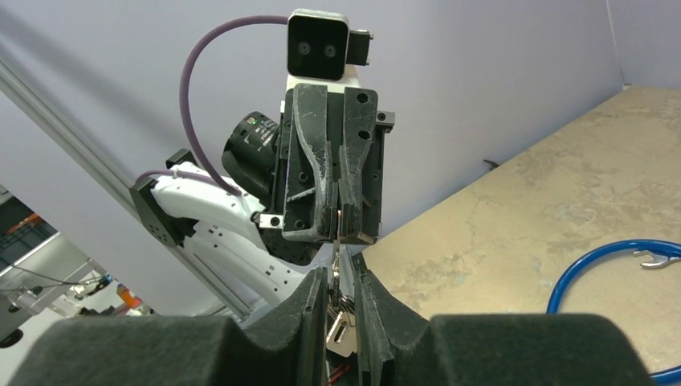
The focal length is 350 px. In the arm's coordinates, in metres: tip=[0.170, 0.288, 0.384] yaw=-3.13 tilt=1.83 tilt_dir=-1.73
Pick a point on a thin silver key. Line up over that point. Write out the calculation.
Thin silver key: pixel (339, 229)
Where the gripper would land: (342, 259)
Error right in the image ~ 0.005 m
Error up in the image ~ 0.005 m
Image right, in the arm's axes = (cos(yaw), sin(yaw)) = (cos(-3.13), sin(-3.13)) = (-1.000, -0.012)
Image up, in the arm's axes = (-sin(yaw), cos(yaw)) = (0.012, -1.000)
Move = error right * image right + error up * image up = 0.005 * (-1.000, -0.012) + 0.005 * (0.012, -1.000) = (-0.005, -0.005) m
Target = tip + move = (0.170, 0.288) + (-0.005, -0.005) = (0.165, 0.283) m
Length of the move = sqrt((-0.005)**2 + (-0.005)**2) = 0.007 m
Lined up before moving (within 0.02 m)? 0.007 < 0.02, so yes
